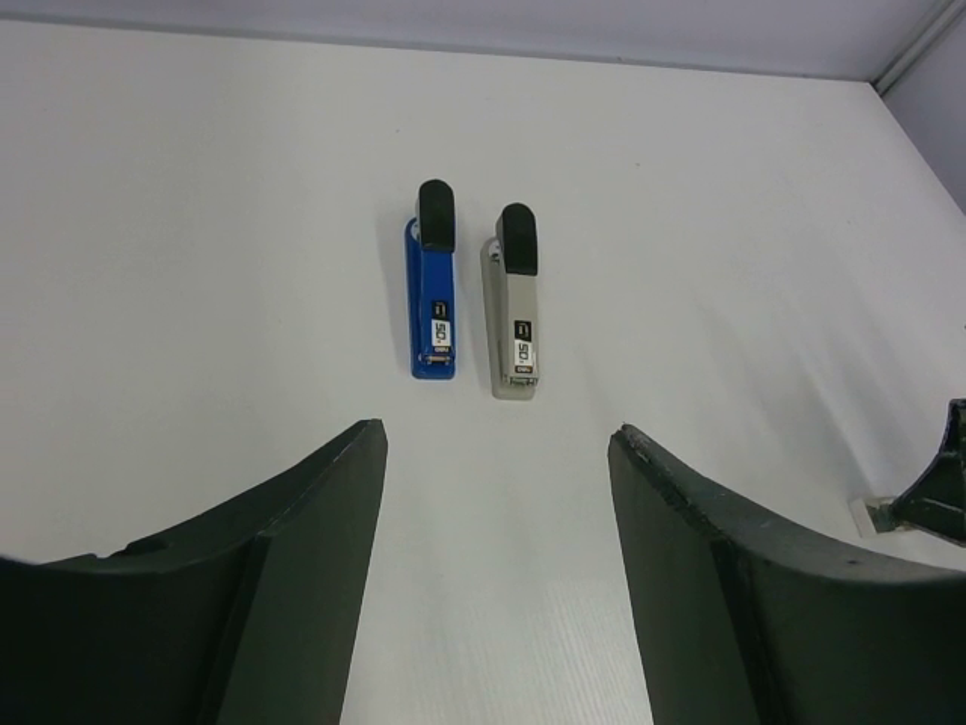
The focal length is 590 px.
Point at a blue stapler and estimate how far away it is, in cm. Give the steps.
Pixel: (430, 233)
Opposite edges: (430, 182), (430, 378)
Apparent size = 378 - 182 = 196 px
Real size ≈ 15.2 cm
Distance = focal length * real size / apparent size = 590 * 15.2 / 196 = 45.8 cm
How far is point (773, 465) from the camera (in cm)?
47.9
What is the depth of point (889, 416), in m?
0.536
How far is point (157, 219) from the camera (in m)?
0.454
